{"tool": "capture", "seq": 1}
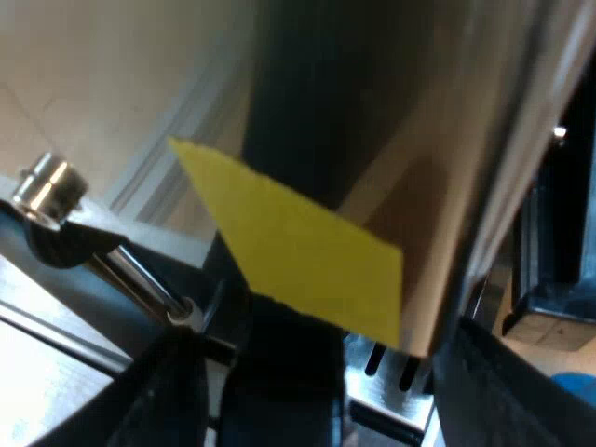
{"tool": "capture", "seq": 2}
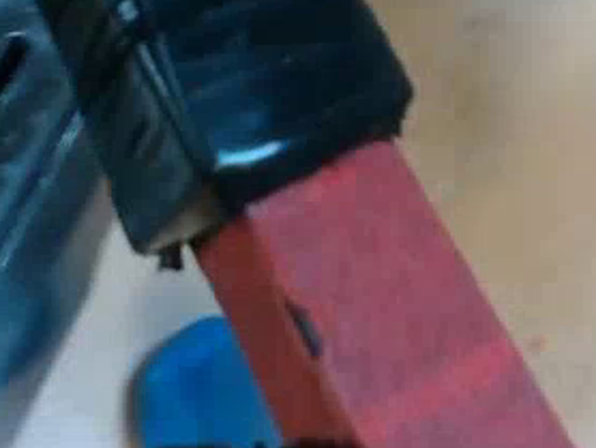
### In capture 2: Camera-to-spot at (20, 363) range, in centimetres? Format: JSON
{"answer_cm": 26.0}

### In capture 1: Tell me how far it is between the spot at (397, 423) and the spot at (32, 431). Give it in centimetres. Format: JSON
{"answer_cm": 16.7}

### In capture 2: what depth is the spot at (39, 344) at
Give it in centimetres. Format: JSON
{"answer_cm": 27.0}

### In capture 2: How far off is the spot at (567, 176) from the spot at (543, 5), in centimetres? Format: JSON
{"answer_cm": 5.7}

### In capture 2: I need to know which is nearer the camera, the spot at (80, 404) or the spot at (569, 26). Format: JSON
{"answer": "spot at (80, 404)"}

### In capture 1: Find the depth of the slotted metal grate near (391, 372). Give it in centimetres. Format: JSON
{"answer_cm": 25.3}

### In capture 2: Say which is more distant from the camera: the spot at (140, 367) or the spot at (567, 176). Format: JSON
{"answer": "spot at (567, 176)"}

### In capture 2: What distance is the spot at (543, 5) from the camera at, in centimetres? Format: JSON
{"answer_cm": 40.3}

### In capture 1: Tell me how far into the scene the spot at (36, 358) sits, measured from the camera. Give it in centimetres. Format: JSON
{"answer_cm": 28.0}

